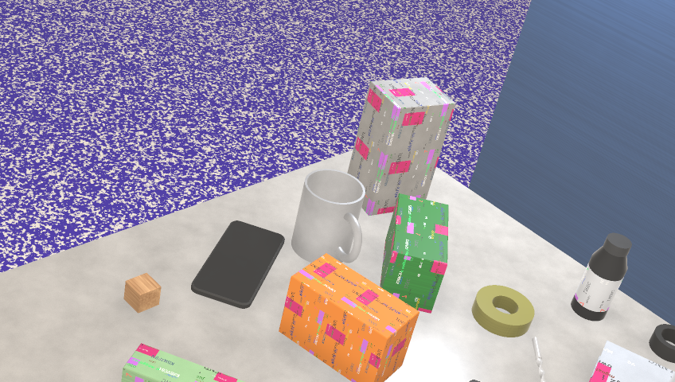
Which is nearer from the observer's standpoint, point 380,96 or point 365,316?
point 365,316

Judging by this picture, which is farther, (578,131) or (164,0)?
(164,0)

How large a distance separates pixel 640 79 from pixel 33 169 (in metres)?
1.465

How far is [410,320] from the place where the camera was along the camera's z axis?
96.3 cm

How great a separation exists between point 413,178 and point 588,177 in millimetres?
445

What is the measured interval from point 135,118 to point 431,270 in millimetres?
1655

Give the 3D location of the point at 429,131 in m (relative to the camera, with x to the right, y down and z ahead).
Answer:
(0.118, -0.076, 1.205)

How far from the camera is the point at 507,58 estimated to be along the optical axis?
3420 millimetres

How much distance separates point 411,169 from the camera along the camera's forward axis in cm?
123.0

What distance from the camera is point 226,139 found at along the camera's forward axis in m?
2.568

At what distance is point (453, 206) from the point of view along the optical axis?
1.305 meters

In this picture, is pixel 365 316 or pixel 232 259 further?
pixel 232 259

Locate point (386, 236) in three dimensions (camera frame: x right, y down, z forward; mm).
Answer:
(62, 58, 1200)

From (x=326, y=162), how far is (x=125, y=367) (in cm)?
53.2

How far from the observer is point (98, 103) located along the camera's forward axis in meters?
2.587

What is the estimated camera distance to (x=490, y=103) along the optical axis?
10.130ft

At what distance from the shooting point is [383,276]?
1110 millimetres
